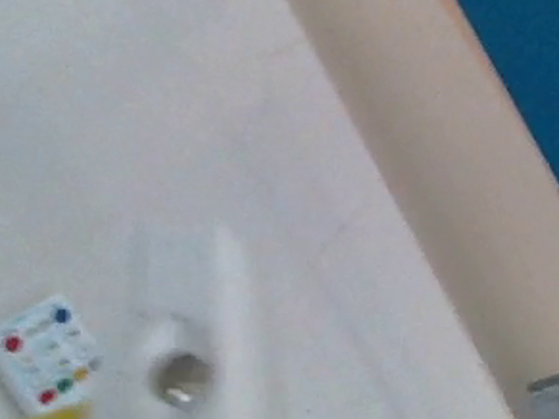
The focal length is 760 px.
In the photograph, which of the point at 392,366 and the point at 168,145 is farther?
the point at 392,366

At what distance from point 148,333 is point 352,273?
1.846 feet

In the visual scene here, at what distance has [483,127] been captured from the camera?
0.707 m

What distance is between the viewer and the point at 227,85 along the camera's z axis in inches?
24.61

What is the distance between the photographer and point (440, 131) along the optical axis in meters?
0.736

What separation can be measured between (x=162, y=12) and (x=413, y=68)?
0.257 metres

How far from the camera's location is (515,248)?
2.362ft

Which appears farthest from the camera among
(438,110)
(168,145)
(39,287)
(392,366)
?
(438,110)

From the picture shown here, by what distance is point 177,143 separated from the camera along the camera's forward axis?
56.8 cm

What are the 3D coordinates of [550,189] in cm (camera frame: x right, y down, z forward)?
(25.3, -1.8, 68.1)

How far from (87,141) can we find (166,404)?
465 millimetres

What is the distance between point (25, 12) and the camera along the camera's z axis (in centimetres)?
52.7

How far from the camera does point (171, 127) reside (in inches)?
22.42

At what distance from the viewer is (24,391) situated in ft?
1.363

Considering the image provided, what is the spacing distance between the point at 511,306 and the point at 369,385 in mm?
221

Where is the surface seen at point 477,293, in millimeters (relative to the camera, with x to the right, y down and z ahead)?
(201, 86, 759)

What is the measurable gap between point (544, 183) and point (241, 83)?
295mm

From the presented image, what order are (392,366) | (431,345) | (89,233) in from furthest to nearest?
(431,345) → (392,366) → (89,233)

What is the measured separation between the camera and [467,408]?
2.164 ft

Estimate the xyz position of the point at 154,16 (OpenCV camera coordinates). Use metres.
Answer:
(-0.096, -0.151, 0.603)

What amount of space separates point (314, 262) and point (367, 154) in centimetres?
15.2

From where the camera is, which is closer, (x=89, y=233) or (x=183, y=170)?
(x=89, y=233)

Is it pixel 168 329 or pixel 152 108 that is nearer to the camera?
pixel 168 329
